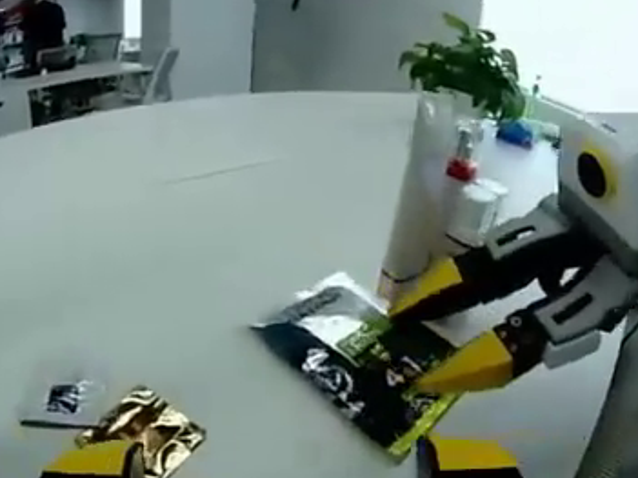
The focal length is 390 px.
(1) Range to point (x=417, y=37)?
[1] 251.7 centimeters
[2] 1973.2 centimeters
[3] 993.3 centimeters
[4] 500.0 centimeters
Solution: 1
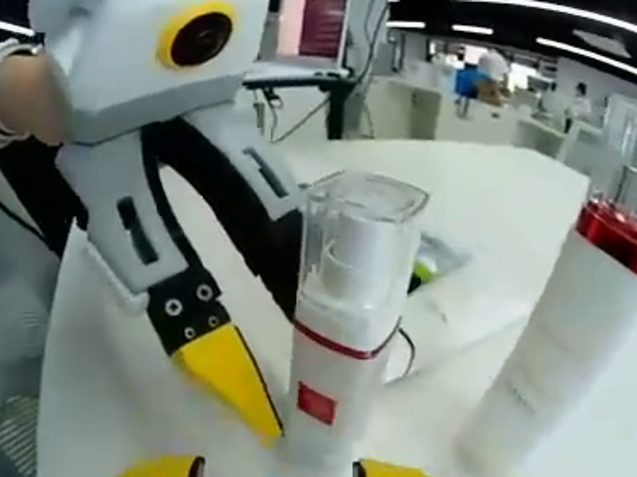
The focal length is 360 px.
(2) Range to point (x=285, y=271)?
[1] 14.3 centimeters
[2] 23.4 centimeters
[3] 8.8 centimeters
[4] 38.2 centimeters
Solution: 1
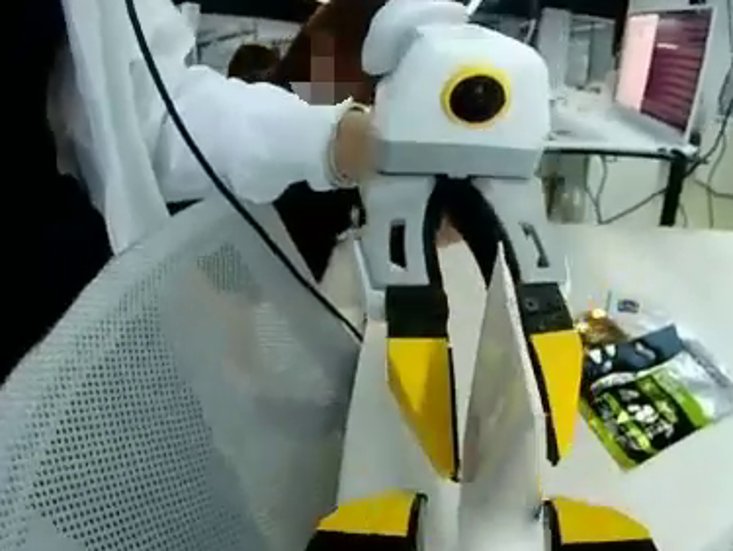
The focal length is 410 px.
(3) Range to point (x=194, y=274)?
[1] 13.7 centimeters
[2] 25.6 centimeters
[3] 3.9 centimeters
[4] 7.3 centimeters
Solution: 2
